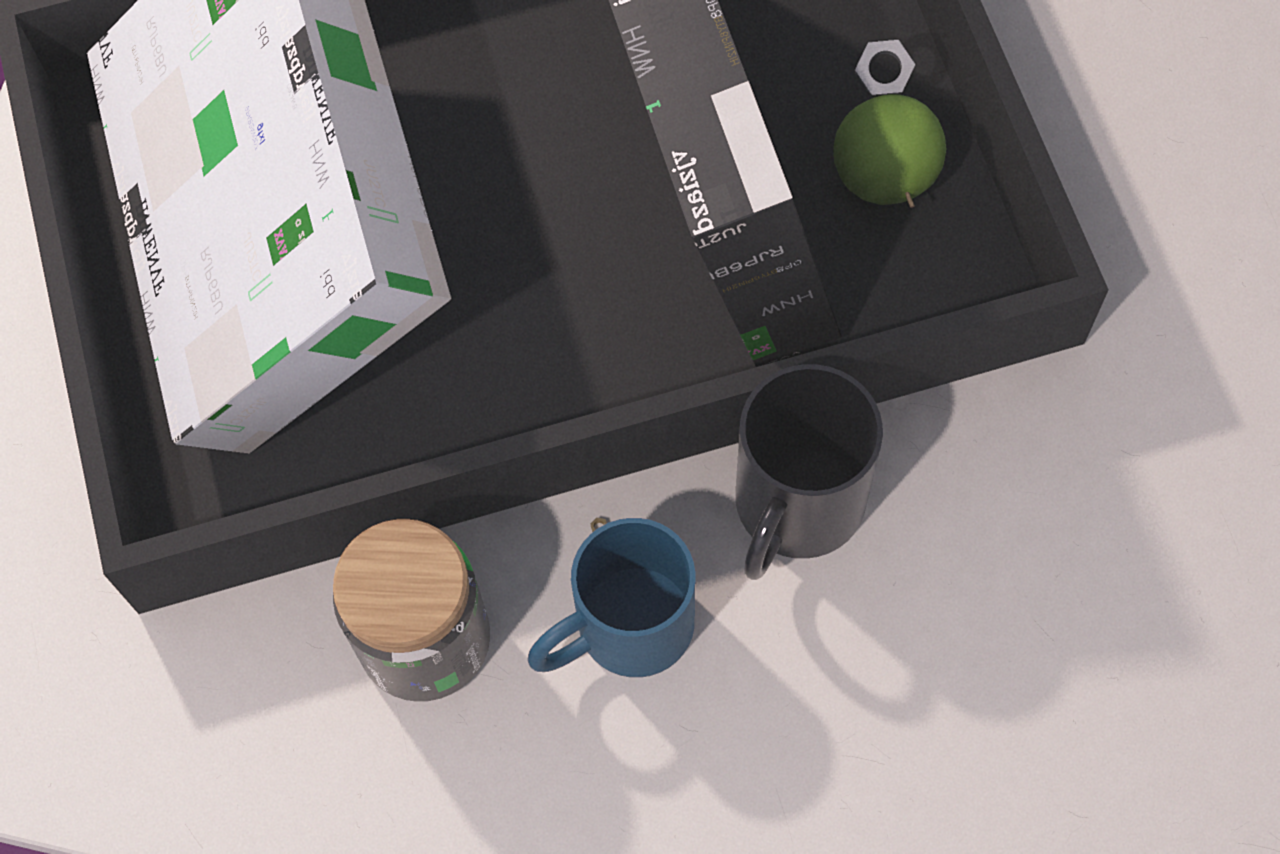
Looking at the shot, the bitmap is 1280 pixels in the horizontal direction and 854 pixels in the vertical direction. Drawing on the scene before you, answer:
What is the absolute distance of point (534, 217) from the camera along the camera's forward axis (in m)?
1.24

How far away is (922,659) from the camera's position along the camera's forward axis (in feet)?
3.68

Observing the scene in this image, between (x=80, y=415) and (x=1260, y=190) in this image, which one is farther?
(x=1260, y=190)

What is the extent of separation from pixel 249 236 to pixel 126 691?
0.904ft

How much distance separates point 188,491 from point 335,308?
19.0cm

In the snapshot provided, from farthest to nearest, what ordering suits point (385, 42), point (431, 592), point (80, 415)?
point (385, 42), point (80, 415), point (431, 592)

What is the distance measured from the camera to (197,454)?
1179mm

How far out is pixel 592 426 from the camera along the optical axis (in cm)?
110.2

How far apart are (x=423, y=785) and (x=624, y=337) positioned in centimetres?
30.3

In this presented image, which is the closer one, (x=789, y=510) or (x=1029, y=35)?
(x=789, y=510)

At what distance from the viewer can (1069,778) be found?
109.3cm

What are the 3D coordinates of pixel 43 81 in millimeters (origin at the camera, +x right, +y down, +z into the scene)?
(-391, -227, 1261)

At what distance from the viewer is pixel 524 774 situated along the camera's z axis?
3.611ft

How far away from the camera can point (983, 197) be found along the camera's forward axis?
4.056ft

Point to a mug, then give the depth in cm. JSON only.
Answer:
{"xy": [626, 596], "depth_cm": 113.6}

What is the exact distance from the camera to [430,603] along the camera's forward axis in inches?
40.46

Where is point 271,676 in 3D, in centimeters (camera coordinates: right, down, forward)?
(-21.6, 14.6, 112.6)

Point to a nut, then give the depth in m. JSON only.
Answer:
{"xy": [890, 49], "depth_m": 1.192}

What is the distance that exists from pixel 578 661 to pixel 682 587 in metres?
0.07
